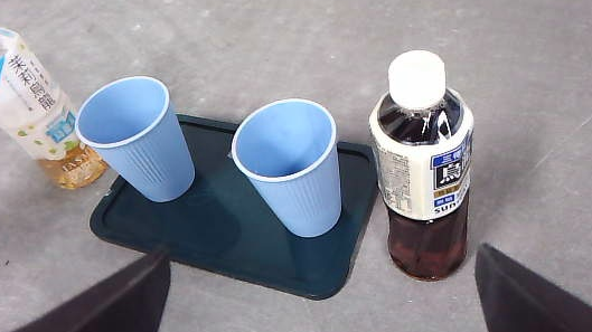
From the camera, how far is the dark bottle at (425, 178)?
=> 30.2 centimetres
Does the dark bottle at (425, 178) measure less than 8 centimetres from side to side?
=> yes
